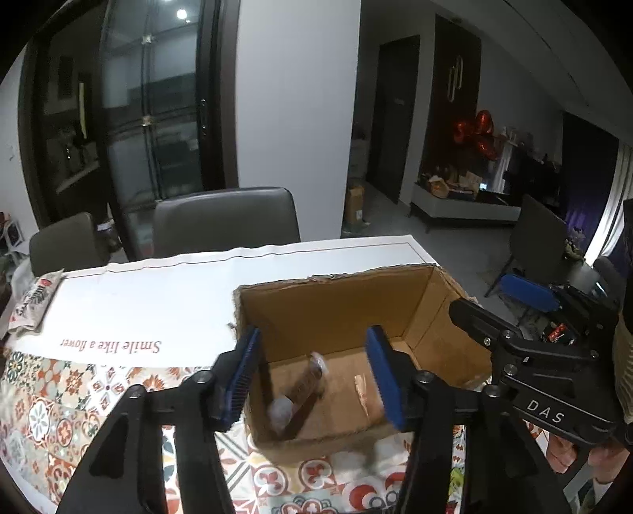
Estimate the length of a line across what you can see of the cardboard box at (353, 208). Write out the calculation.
Real span: about 26.5 cm
Edge pixels: (353, 226), (355, 184)
Apparent span = sqrt((355 - 353)^2 + (226 - 184)^2) = 42 px
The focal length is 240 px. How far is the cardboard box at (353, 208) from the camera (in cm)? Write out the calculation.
Distance = focal length * real span / apparent span = 240 * 26.5 / 42 = 151.4 cm
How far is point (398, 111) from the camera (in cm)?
230.2
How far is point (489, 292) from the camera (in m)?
1.464
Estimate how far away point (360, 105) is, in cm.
289.8
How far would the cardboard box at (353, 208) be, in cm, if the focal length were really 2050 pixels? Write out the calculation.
Distance = focal length * real span / apparent span = 2050 * 26.5 / 42 = 1293.5 cm
